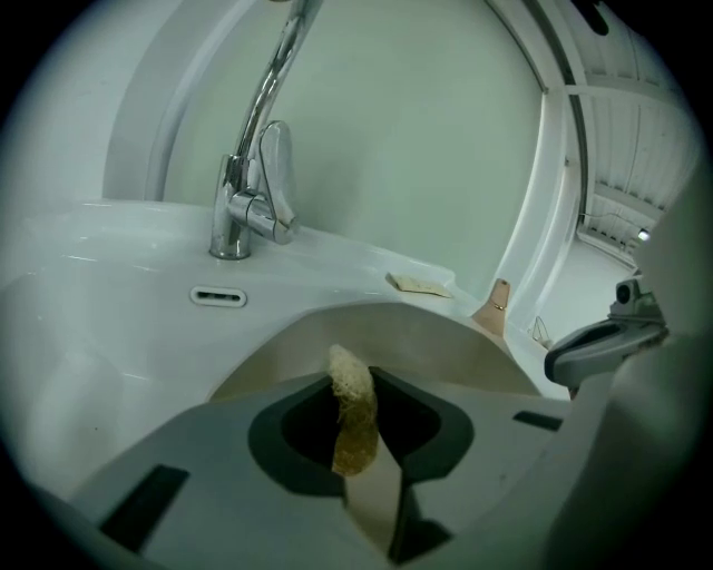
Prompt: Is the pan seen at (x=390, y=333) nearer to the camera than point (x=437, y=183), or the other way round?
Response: pan seen at (x=390, y=333)

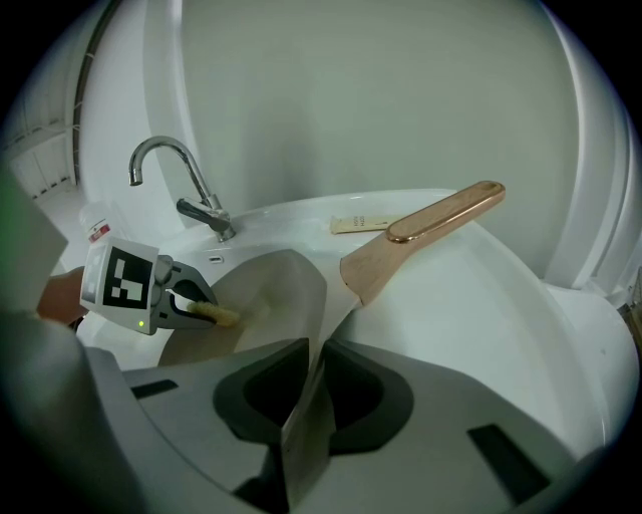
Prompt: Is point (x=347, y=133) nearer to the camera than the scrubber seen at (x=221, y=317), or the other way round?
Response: scrubber seen at (x=221, y=317)

